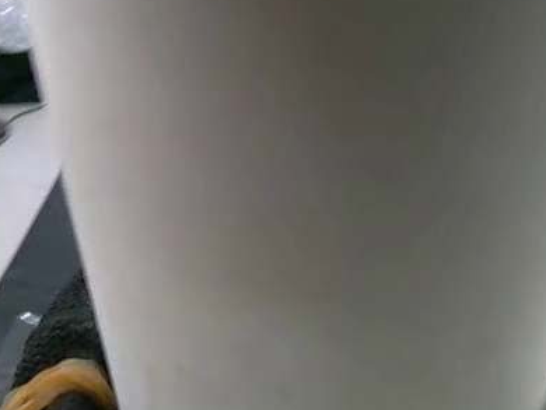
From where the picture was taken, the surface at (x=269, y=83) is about 0.049 metres away.
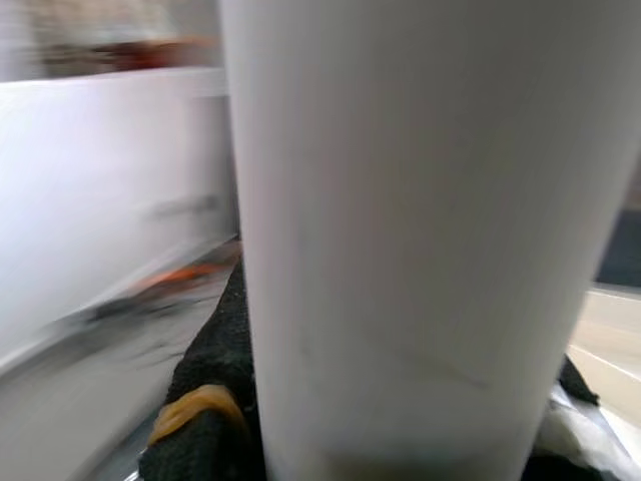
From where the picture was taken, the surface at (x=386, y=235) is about 0.040 metres away.
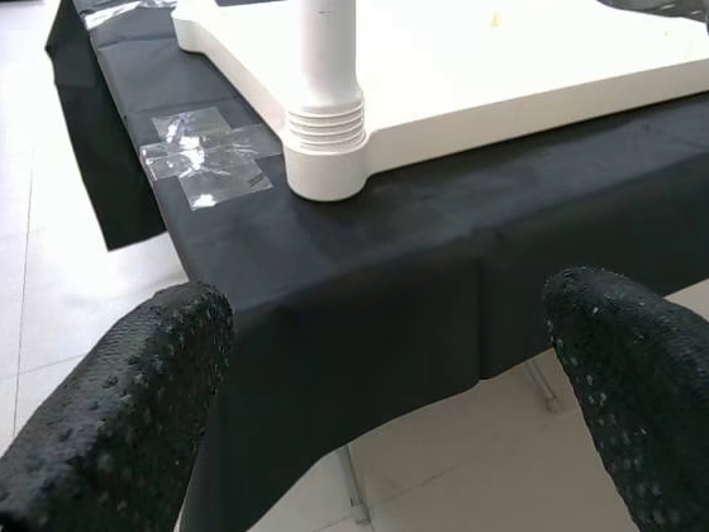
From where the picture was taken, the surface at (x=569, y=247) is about 0.292 metres away.
